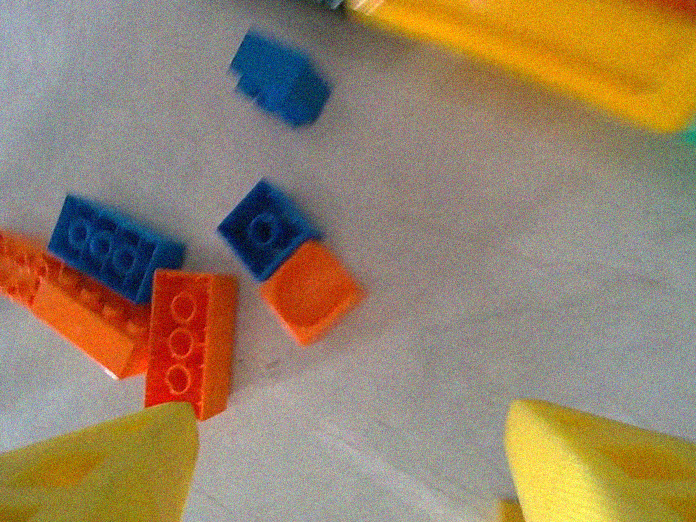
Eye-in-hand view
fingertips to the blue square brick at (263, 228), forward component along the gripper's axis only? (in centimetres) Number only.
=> 10.4
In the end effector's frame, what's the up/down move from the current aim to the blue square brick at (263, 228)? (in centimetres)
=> up 0.4
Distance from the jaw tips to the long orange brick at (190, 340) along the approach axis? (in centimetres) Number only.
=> 8.6
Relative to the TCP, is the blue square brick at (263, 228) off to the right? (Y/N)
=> N.
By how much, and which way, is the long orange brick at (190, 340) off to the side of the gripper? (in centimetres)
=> left 6.9
